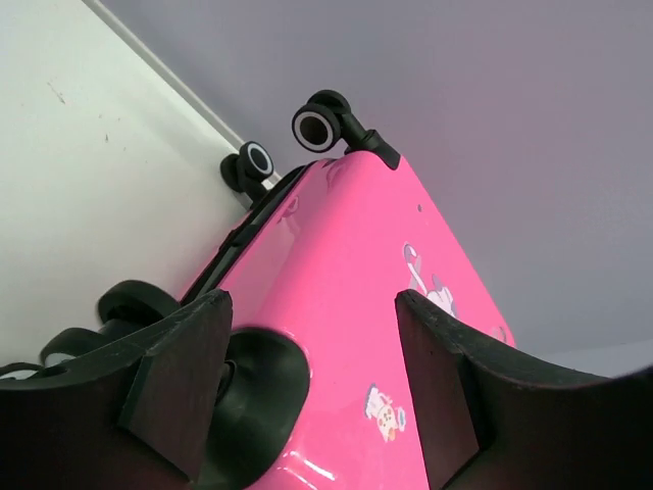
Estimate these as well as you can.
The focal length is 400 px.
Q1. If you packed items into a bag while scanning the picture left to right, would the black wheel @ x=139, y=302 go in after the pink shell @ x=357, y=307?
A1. no

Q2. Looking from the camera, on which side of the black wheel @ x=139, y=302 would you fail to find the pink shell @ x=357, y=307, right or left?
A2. left

